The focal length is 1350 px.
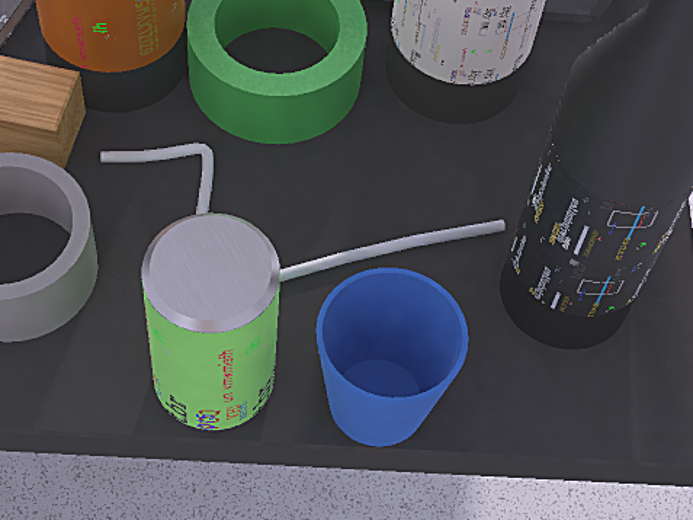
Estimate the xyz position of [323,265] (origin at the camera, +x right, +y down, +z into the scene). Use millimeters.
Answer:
(-13, 3, 781)

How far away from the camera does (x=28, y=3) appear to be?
2.848 feet

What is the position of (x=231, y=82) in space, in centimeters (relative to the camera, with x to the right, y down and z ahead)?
(-6.7, -10.4, 79.1)

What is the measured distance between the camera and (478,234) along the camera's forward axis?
803 millimetres

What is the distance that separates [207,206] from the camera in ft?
2.61

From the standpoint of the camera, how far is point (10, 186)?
30.22 inches

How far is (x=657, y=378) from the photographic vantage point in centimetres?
76.6

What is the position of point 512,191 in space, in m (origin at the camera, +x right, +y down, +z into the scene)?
(0.101, -0.042, 0.824)

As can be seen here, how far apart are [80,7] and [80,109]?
0.271 feet

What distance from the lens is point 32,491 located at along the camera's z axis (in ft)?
4.85

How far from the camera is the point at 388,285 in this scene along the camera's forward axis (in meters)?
0.70

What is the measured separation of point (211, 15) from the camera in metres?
0.82

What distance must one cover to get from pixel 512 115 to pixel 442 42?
0.09 meters

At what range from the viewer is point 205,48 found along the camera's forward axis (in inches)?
31.60

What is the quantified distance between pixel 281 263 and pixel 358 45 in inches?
5.53
